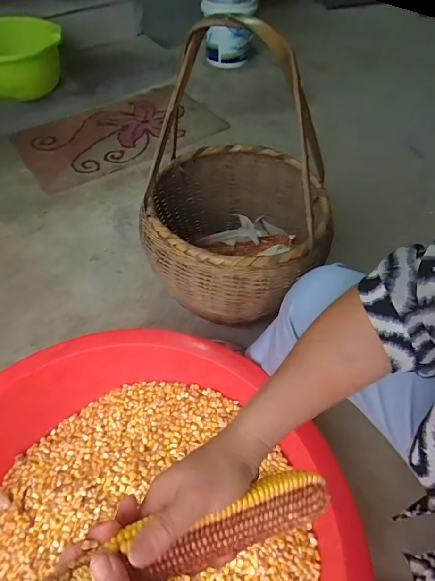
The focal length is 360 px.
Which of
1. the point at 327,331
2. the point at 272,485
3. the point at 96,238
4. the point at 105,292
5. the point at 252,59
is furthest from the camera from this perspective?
the point at 252,59

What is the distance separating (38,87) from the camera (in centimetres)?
143.7

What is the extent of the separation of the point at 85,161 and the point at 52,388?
949 millimetres

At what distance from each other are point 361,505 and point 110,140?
1.422 meters

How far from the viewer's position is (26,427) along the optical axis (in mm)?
686

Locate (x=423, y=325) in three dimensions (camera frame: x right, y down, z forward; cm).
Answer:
(17.3, 2.9, 30.4)

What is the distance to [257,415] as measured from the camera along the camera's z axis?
30.4 cm

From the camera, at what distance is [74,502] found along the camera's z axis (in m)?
0.605

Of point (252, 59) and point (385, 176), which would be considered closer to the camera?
point (385, 176)

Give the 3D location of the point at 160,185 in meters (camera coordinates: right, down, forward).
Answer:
(-0.142, -0.258, 0.885)

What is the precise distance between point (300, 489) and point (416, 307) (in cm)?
18.2

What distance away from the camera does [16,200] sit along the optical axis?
123.0 cm

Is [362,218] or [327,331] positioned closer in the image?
[327,331]

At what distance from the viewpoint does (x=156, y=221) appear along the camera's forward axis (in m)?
0.691

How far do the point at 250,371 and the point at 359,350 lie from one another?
14.08 inches

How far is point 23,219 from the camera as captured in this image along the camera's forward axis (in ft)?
3.888

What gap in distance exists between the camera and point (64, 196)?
122.7 cm

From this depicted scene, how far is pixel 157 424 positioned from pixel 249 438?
44.3 cm

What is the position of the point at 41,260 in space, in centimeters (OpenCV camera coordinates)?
(-53.3, -9.0, 106.9)

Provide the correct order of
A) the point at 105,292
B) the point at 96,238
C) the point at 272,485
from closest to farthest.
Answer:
the point at 272,485, the point at 105,292, the point at 96,238

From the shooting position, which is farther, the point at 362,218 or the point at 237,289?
the point at 362,218

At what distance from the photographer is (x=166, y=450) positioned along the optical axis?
655 millimetres

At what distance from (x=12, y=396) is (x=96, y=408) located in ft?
0.542
